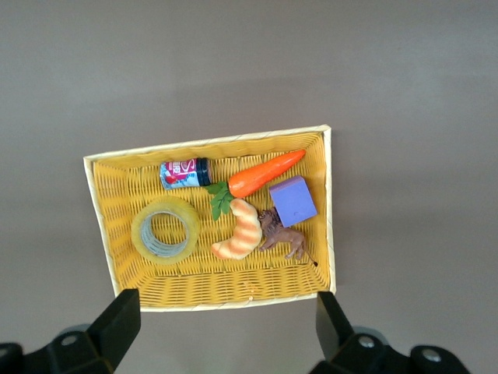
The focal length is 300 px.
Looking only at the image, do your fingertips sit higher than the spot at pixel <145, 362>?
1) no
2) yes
2) yes
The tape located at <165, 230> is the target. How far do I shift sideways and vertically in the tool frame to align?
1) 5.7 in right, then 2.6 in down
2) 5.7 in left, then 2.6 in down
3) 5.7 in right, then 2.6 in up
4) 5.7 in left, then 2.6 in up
2) 5.7 in left, then 2.6 in down
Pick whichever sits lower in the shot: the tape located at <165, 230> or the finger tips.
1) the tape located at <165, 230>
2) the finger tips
2) the finger tips
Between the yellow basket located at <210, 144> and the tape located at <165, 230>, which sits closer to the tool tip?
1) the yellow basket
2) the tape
1) the yellow basket
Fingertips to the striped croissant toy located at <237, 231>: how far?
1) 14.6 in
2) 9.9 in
1) 14.6 in
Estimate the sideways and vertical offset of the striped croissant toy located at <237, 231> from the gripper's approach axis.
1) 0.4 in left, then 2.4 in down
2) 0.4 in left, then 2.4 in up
1) 0.4 in left, then 2.4 in down
